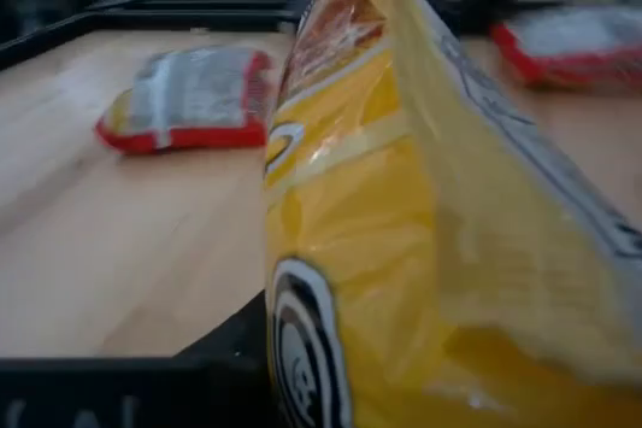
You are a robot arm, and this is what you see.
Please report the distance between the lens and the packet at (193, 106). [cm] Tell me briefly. Measured from the camera, the packet at (193, 106) is 27.7 cm away.
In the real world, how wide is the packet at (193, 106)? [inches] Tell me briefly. The real width of the packet at (193, 106) is roughly 4.6 in.
